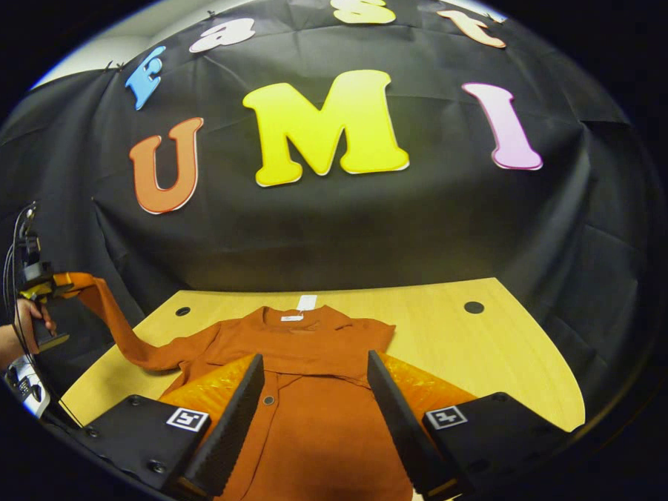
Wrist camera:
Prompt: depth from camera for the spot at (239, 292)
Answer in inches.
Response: It's roughly 29.7 inches from the lens.

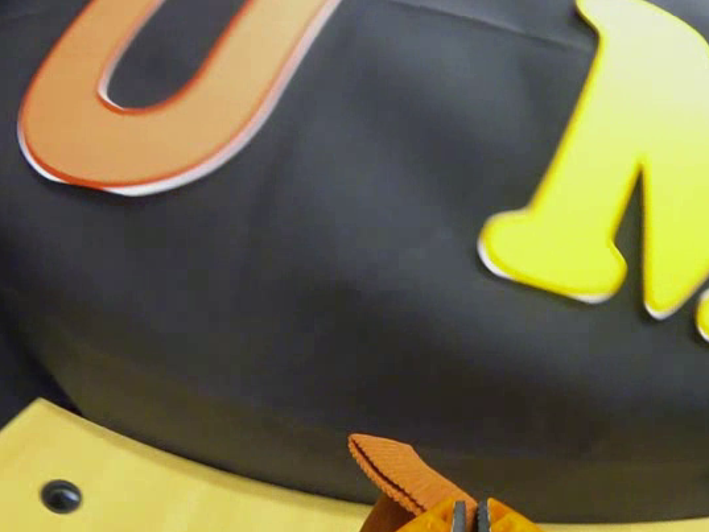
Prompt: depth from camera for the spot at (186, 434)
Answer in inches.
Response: It's roughly 15.6 inches from the lens.

